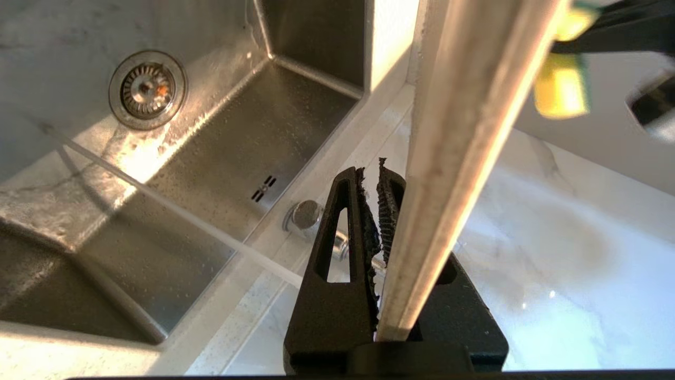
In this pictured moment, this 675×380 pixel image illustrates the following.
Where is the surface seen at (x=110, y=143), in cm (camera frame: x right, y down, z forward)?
(-31.1, -6.3, 46.2)

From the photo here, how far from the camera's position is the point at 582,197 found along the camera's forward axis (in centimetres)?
61.0

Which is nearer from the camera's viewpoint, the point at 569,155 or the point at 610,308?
the point at 610,308

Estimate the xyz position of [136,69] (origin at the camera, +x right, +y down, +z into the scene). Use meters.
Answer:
(-0.266, -0.159, 0.448)

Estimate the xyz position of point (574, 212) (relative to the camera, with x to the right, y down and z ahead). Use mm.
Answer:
(421, 40, 597)

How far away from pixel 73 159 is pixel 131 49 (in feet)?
0.52

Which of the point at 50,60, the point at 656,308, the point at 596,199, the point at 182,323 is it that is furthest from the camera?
the point at 596,199

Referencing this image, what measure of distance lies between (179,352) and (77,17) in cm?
41.6

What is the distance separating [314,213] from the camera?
1.587 ft

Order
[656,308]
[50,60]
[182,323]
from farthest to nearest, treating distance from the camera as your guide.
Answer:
[656,308] > [182,323] > [50,60]

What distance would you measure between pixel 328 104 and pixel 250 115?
13.8cm

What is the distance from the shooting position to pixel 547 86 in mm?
250

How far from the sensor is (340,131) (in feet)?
1.90

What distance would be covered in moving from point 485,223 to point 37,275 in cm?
65.8

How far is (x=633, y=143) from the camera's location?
1.871 feet

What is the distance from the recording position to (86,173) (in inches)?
17.75

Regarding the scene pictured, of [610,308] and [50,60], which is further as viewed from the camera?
[610,308]

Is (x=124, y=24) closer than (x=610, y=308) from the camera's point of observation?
Yes

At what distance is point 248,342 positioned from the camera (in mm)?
512

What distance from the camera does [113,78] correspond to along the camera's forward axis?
1.405ft

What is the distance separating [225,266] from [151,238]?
0.398ft

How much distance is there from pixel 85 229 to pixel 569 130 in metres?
0.82

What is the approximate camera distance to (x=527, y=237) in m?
0.58
